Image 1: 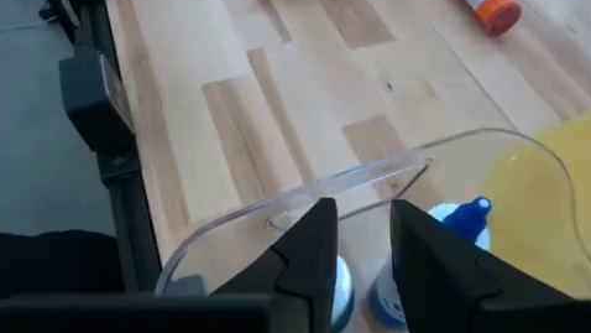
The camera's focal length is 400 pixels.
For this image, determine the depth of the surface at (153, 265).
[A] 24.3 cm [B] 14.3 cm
A
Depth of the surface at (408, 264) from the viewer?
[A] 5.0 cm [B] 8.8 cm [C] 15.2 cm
B
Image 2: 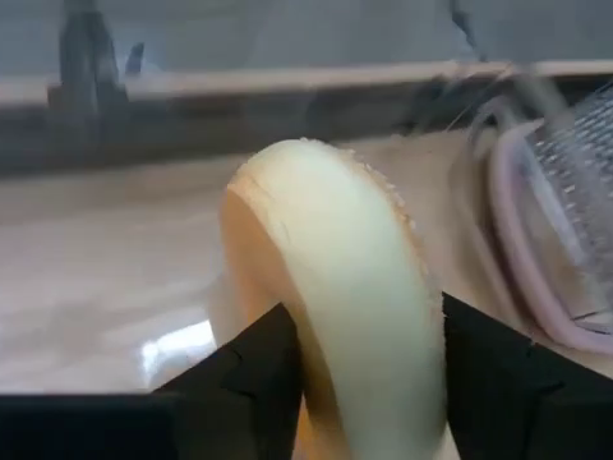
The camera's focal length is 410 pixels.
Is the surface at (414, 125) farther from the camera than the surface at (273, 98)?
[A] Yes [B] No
A
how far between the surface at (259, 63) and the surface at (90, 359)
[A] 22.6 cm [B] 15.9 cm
B
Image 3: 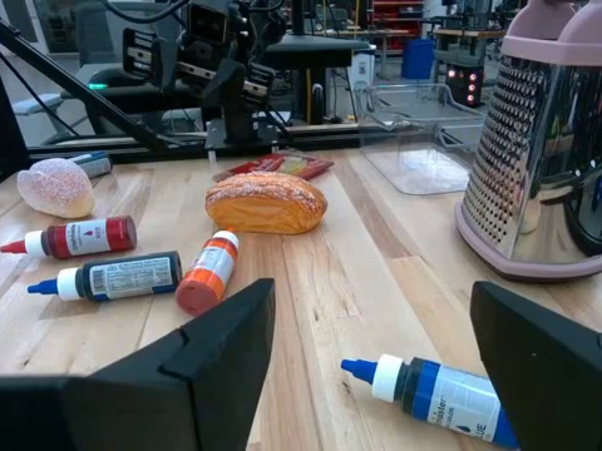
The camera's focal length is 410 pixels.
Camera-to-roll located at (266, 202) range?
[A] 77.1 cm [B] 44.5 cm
B
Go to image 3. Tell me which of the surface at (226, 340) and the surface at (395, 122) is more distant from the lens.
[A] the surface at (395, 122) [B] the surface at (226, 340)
A
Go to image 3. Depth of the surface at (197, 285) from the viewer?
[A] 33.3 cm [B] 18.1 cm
A
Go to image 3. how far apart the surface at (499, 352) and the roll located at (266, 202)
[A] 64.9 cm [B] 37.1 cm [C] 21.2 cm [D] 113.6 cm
B
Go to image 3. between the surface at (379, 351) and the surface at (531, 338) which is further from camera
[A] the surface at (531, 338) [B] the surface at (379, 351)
B
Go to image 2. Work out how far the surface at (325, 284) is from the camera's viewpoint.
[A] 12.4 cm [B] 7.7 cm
B
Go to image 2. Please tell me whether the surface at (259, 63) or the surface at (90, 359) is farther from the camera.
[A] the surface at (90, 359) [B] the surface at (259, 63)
B
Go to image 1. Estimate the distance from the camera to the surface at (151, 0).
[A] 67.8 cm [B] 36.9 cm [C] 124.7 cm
B
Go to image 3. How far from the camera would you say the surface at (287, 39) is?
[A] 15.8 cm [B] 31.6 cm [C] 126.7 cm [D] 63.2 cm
C
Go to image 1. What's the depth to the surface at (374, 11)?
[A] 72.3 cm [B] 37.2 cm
B
